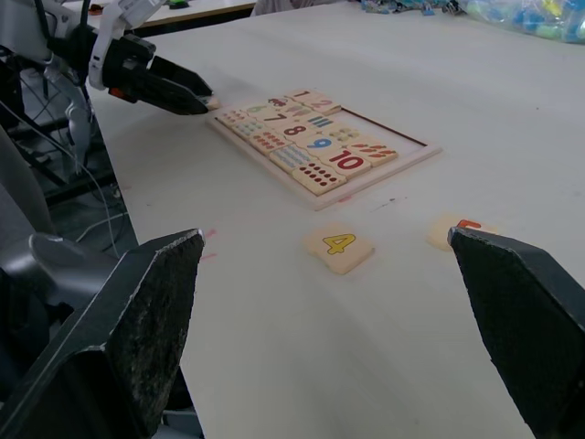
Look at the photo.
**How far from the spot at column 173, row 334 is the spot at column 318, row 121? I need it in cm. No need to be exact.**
32 cm

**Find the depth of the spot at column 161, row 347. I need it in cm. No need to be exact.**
7 cm

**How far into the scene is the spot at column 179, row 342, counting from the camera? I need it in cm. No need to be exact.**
8 cm

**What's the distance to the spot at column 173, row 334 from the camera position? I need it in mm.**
77 mm

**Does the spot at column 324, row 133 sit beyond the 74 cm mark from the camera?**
no

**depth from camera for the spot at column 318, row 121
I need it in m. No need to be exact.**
0.37 m

